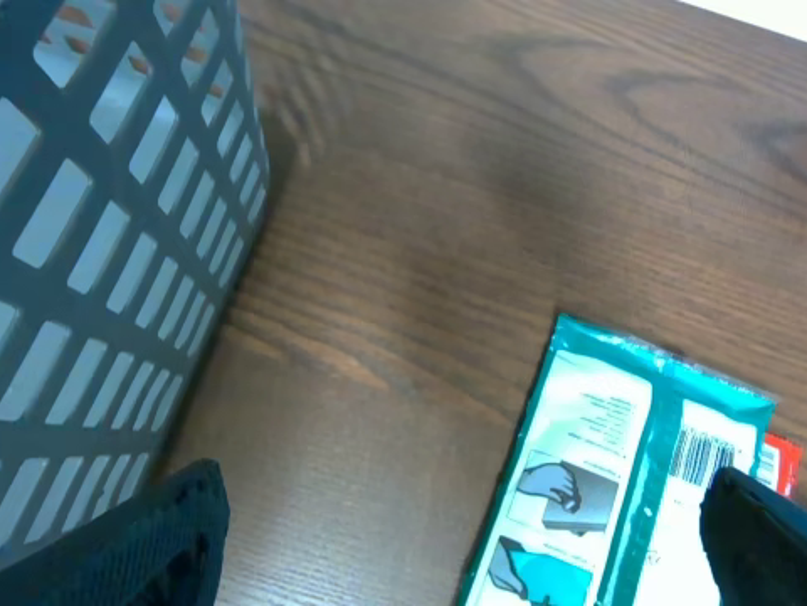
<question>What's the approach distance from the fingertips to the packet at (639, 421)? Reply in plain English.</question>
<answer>17.6 centimetres more.</answer>
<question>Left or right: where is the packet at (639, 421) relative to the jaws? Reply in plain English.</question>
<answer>Confirmed: right.</answer>
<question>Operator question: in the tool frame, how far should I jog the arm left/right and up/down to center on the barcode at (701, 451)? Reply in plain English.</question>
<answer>It's 12.9 centimetres right and 13.7 centimetres down.</answer>
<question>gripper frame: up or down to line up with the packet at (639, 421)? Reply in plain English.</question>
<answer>Move down.</answer>
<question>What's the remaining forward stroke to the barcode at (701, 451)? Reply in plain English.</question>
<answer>That'd be 16.8 centimetres.</answer>
